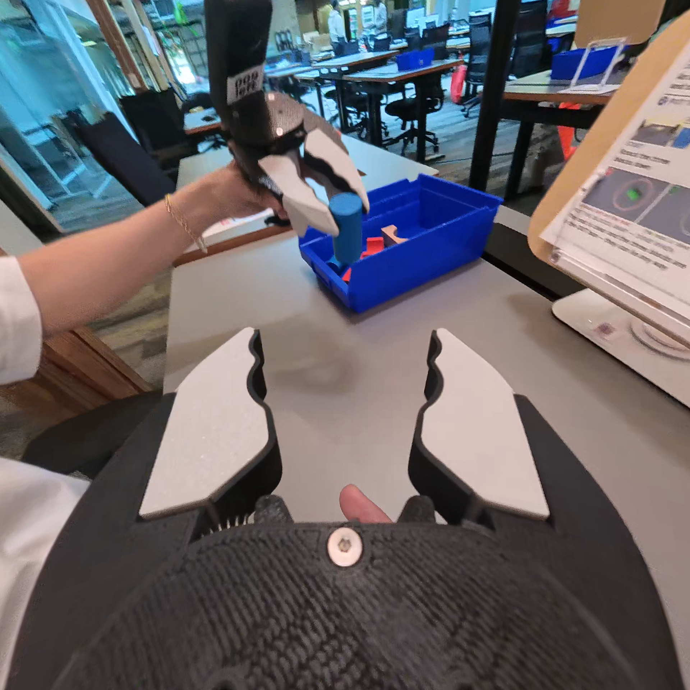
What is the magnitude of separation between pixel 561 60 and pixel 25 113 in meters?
5.678

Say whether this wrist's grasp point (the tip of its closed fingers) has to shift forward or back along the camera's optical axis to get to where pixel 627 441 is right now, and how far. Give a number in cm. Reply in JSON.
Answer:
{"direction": "forward", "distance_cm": 14.2}

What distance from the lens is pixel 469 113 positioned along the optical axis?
4.278m

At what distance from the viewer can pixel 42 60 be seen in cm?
394.9

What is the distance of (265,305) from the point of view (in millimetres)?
534

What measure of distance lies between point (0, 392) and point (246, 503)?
1.019 meters

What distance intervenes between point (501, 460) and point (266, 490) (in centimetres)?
5.8

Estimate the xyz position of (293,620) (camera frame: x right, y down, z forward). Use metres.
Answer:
(-0.007, 0.040, 0.042)

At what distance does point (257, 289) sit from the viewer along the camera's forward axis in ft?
1.893

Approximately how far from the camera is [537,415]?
0.081 metres

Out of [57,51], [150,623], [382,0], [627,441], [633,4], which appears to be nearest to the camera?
[150,623]

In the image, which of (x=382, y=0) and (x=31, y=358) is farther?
(x=382, y=0)

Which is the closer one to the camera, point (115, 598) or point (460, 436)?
point (115, 598)

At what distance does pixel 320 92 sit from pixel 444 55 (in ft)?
7.157

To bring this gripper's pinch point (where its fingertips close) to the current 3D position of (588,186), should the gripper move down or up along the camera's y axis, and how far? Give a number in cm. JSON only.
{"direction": "up", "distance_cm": 16.3}

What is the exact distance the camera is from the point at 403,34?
4439mm

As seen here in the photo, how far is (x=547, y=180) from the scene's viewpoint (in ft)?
7.896

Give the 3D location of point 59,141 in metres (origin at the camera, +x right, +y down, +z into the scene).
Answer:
(-4.005, -2.859, 4.066)

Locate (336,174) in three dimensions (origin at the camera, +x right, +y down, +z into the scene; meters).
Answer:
(-0.008, -0.156, 0.264)

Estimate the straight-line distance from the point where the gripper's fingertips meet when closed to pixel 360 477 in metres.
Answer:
0.214

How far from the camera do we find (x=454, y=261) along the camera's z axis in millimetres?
505

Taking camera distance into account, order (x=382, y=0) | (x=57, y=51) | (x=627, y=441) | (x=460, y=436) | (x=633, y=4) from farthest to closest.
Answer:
(x=382, y=0) > (x=57, y=51) > (x=633, y=4) > (x=627, y=441) > (x=460, y=436)

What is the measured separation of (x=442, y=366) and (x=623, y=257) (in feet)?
1.057

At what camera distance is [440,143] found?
11.673 ft

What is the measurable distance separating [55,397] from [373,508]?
912 millimetres

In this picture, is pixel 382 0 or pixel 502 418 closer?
pixel 502 418

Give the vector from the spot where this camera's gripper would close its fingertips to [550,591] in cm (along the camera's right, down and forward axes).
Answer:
(3.1, 4.6, -10.0)
